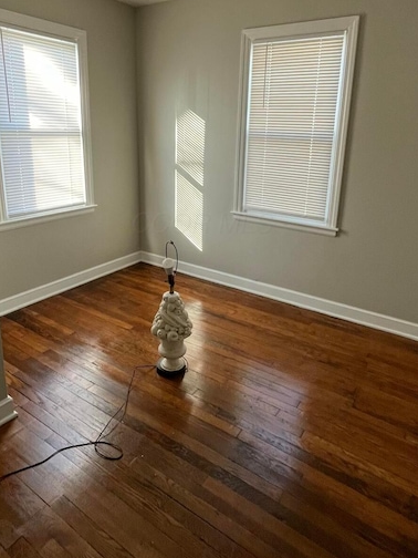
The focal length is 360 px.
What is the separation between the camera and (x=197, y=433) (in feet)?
6.38

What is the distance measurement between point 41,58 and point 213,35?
4.79 ft

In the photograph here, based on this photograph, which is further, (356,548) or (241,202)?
(241,202)

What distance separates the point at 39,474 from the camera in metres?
1.71

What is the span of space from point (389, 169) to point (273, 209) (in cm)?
97

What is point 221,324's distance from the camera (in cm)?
292

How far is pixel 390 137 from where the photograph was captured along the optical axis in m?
2.44

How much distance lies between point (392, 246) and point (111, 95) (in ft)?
9.30

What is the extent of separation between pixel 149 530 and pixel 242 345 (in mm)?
1329

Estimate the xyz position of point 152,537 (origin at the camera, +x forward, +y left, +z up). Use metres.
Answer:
(1.50, 0.21, -0.93)

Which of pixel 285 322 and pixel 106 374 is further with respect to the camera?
pixel 285 322

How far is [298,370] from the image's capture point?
2443mm

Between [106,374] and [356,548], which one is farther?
[106,374]

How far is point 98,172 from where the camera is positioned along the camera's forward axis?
3.40 metres

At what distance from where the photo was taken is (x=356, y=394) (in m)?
2.26

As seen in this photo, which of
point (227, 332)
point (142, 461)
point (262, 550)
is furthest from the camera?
point (227, 332)

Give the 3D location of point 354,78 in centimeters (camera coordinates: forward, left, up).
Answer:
(242, -105, 146)

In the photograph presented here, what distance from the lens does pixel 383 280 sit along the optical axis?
2810 mm

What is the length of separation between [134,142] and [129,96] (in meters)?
0.46

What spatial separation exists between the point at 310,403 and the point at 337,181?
1.60 m

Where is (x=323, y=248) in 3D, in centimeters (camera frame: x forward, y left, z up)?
(298, -94, 28)

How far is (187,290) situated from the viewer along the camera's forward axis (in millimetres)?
3485

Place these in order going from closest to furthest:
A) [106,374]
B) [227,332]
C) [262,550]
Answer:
[262,550] → [106,374] → [227,332]
